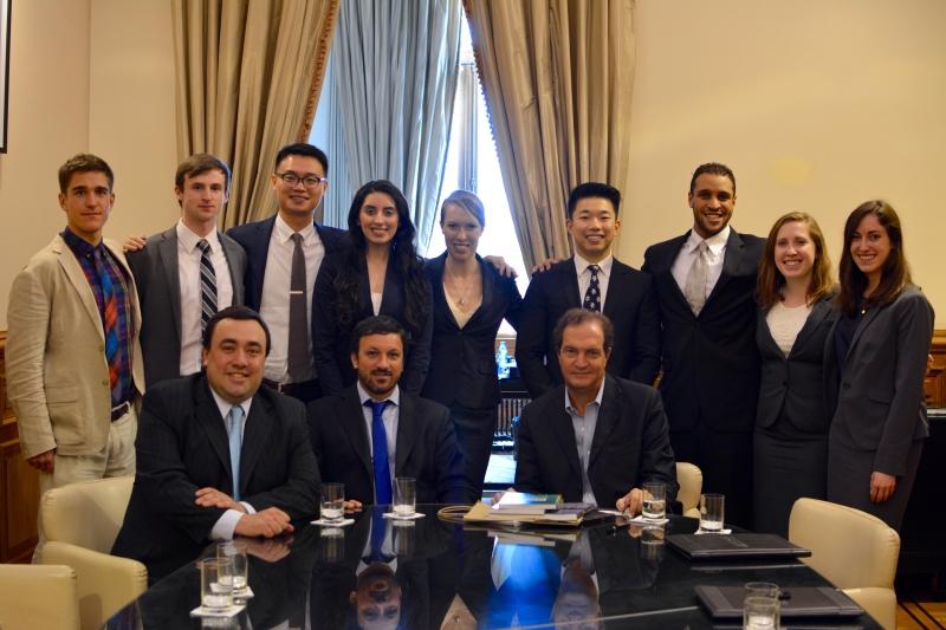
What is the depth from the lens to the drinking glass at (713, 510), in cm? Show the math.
Edge pixels: (712, 493), (712, 532)
Physical size across the line of sight ≈ 9.8 cm
Size in pixels = 532 - 493 = 39 px
Focal length ≈ 1020 px
Depth = focal length · physical size / size in pixels = 1020 · 9.8 / 39 = 256.3 cm
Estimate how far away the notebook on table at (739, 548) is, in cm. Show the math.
Edge pixels: (673, 549), (803, 547)
Physical size across the line of sight ≈ 29.6 cm
Size in pixels = √((803 - 673)² + (549 - 547)²) = 130 px
Depth = focal length · physical size / size in pixels = 1020 · 29.6 / 130 = 232.2 cm
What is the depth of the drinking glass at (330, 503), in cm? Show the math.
Edge pixels: (331, 482), (332, 523)
Physical size across the line of sight ≈ 10.6 cm
Size in pixels = √((332 - 331)² + (523 - 482)²) = 41 px
Depth = focal length · physical size / size in pixels = 1020 · 10.6 / 41 = 263.7 cm
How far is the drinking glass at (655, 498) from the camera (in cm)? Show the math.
Edge pixels: (656, 481), (652, 520)
Physical size across the line of sight ≈ 10.2 cm
Size in pixels = √((656 - 652)² + (520 - 481)²) = 39 px
Depth = focal length · physical size / size in pixels = 1020 · 10.2 / 39 = 266.8 cm
